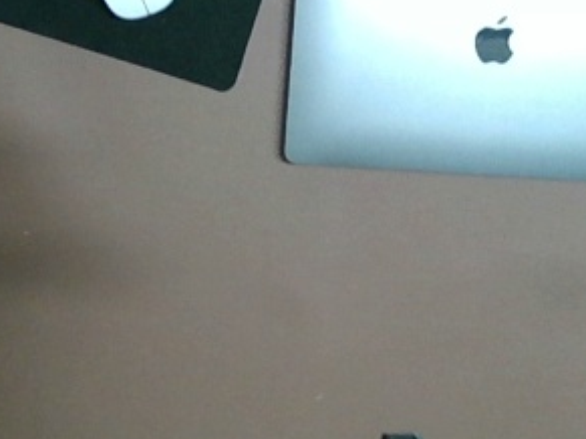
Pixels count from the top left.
Find the depth of the laptop at x=496, y=33. No need to be exact.
Roughly 61 centimeters
Estimate the camera's range to pixel x=69, y=262. No need to be exact.
Roughly 63 centimeters
Where along the depth axis is pixel x=325, y=288, counting from the camera? No need to be exact.
Roughly 66 centimeters
Tell me the distance from the viewpoint to pixel x=232, y=143. No need to be exact.
Roughly 62 centimeters
i need the depth for pixel x=315, y=3
No need to be exact.
Roughly 59 centimeters
